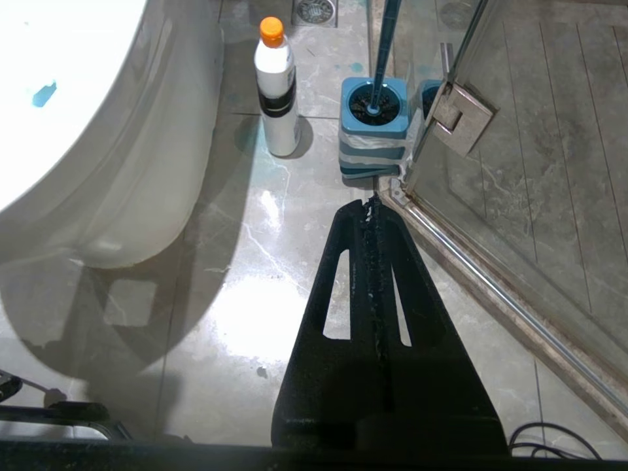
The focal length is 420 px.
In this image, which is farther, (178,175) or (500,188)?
(178,175)

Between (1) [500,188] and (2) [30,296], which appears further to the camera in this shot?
(2) [30,296]

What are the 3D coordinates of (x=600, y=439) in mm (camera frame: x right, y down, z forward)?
(446, 319, 635)

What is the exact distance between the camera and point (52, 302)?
68.6 cm

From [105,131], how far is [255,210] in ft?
1.256

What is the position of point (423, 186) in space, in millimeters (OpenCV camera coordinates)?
(164, -75, 636)

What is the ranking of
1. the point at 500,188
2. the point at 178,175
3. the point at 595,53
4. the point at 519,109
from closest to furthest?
the point at 595,53, the point at 519,109, the point at 500,188, the point at 178,175

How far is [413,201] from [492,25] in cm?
35.5

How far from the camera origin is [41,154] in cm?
32.9

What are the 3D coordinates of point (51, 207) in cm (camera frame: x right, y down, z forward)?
(-22.7, -2.5, 35.6)

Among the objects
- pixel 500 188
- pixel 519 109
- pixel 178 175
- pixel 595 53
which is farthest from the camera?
pixel 178 175

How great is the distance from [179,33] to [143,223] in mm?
271

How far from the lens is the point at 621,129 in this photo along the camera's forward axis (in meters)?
0.347

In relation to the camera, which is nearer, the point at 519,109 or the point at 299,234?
the point at 519,109

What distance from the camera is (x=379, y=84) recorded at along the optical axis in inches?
22.59

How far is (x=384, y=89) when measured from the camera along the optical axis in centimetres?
63.2

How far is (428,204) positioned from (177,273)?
1.412 ft

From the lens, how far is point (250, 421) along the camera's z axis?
0.630 metres

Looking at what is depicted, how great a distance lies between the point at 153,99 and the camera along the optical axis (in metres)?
0.452

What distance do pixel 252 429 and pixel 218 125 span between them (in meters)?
0.542

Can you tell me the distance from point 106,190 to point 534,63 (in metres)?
0.432

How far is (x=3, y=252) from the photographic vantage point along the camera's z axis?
1.154ft

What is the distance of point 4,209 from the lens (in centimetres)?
31.1
